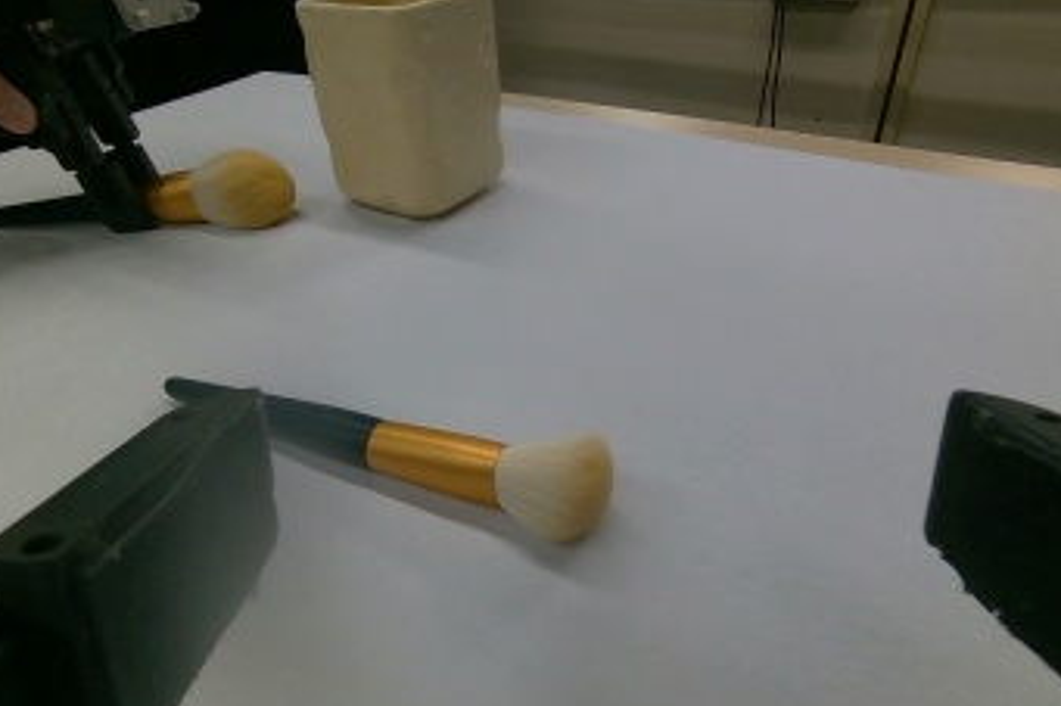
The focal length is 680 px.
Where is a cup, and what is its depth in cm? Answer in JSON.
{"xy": [399, 48], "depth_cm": 31.4}
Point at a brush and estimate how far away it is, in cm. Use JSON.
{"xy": [546, 480], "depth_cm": 18.3}
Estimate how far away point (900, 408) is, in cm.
23.3
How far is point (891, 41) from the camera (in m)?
1.262
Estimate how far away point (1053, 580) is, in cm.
7.3
